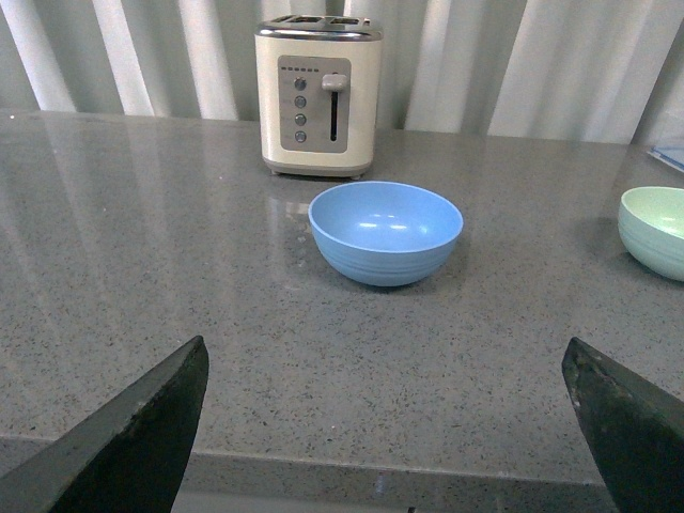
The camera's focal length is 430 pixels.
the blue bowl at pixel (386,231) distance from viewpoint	438mm
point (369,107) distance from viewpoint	520mm
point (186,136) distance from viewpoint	736mm
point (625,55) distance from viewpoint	710mm
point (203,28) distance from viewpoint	735mm
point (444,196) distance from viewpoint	553mm
